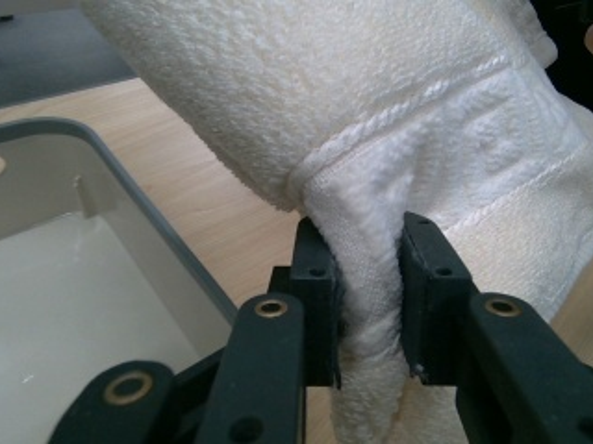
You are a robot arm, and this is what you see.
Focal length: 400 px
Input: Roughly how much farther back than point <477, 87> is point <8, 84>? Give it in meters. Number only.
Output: 1.327
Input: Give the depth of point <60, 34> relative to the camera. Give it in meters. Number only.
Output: 1.714
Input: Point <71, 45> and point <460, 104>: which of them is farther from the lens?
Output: point <71, 45>
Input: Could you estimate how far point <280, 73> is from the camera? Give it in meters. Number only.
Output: 0.077
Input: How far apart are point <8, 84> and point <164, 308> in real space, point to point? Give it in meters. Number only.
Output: 1.539
